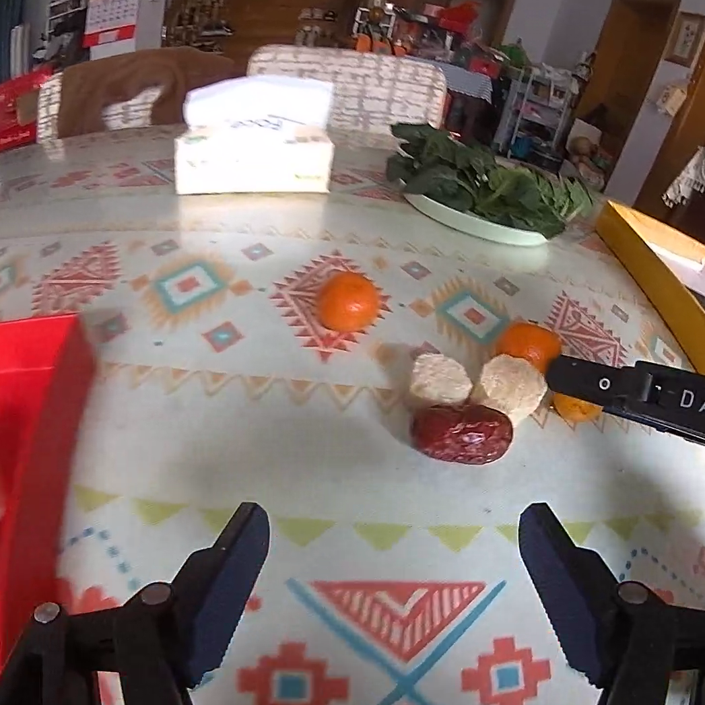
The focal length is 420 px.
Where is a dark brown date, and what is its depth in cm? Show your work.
Position in the image: (461, 434)
Endpoints: (461, 405), (461, 463)
Apparent size = 463 - 405 = 58 px
True size ~ 2.5 cm
Distance = focal length * true size / apparent size = 420 * 2.5 / 58 = 18.1 cm
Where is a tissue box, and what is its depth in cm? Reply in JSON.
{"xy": [214, 158], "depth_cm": 28.1}
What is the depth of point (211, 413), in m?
0.175
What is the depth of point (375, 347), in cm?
22.4
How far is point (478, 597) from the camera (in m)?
0.146
